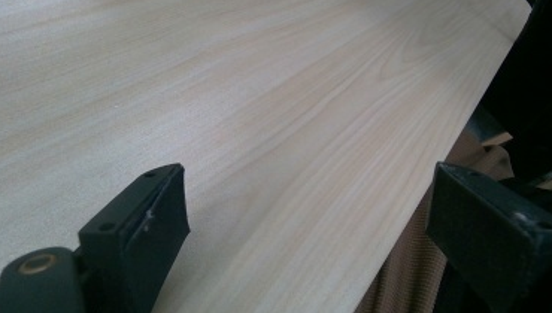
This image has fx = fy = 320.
[request] Please tell me the depth of the light wooden table at (258, 94) as seen from the camera. Report lengths in cm. No need to be exact.
[reply] 18 cm.
[request] Of pixel (411, 140) and pixel (112, 85), which sits deeper in the scene?
[reply] Pixel (411, 140).
[request] Is the gap between the camera and pixel (58, 18) smaller than 30 cm? Answer yes or no.
[reply] Yes.
